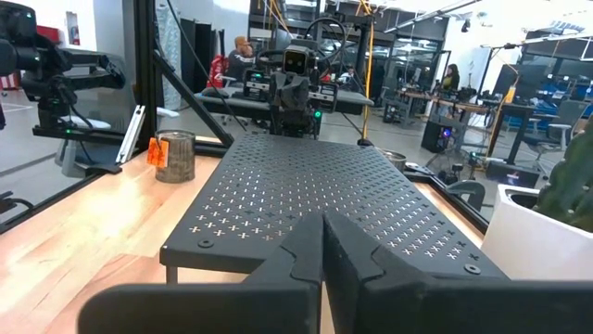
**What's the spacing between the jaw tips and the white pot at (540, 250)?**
11.7 inches.

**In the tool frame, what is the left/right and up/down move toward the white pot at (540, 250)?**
Right by 9.0 inches, down by 4.7 inches.

